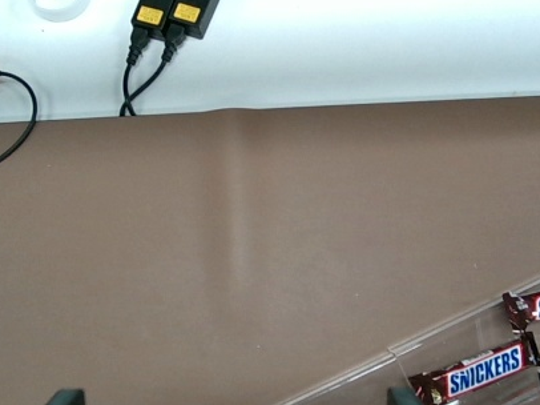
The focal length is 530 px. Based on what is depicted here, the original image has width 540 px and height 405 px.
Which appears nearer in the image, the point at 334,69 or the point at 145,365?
the point at 145,365

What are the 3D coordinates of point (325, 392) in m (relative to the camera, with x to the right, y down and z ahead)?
(0.059, 0.202, 0.557)

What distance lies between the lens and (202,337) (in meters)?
0.576

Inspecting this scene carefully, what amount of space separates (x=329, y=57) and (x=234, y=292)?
313mm

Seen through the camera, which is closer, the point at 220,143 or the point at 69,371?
the point at 69,371

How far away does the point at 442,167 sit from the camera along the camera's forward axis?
64.1 cm

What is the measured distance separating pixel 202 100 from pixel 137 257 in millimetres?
213

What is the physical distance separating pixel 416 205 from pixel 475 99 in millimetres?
173

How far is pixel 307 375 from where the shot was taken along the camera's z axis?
564 mm

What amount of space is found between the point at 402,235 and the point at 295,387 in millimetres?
209

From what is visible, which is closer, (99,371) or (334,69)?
(99,371)

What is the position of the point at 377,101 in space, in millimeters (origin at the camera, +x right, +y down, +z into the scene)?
(138, -130, 681)

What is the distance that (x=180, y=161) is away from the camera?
644 millimetres

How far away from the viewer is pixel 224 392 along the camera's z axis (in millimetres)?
562

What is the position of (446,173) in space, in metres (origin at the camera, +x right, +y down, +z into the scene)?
(0.213, -0.035, 0.638)

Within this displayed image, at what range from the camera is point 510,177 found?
0.631 m

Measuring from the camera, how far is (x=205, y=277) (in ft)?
1.951

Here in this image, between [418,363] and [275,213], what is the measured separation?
227mm

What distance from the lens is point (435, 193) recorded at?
2.059ft

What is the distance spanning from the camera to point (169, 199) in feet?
2.052

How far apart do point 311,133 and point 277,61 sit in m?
0.100
